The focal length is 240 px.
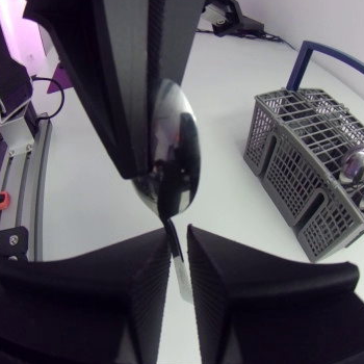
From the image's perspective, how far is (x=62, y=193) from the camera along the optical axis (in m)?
0.344

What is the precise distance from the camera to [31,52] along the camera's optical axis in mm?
1972

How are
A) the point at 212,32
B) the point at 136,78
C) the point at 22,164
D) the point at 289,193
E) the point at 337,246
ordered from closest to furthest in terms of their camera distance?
1. the point at 136,78
2. the point at 337,246
3. the point at 289,193
4. the point at 22,164
5. the point at 212,32

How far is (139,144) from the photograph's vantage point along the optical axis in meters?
0.064

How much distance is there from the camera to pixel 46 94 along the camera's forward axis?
1.794 ft

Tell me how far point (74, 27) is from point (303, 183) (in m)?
0.279

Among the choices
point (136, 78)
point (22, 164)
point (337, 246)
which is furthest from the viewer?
point (22, 164)

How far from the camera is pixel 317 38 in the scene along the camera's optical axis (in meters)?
0.653

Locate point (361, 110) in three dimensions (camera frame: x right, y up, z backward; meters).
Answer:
(0.523, 0.199, -0.520)

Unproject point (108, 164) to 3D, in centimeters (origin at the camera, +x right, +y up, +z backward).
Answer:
(-12.3, 2.8, -38.3)

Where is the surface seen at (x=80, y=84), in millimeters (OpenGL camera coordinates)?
(-32, 30, -65)

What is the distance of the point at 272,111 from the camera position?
0.908ft

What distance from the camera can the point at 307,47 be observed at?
0.244m

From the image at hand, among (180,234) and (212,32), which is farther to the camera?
(212,32)

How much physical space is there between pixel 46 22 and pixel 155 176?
7.0cm

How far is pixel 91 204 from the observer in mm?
333

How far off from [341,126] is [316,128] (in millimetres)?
49

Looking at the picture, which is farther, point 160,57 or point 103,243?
point 103,243

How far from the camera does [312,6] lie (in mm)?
598

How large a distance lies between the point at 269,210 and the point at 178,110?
29.8 centimetres

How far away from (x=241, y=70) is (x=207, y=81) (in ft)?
0.451

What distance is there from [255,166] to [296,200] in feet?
0.326

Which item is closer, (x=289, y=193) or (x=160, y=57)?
(x=160, y=57)
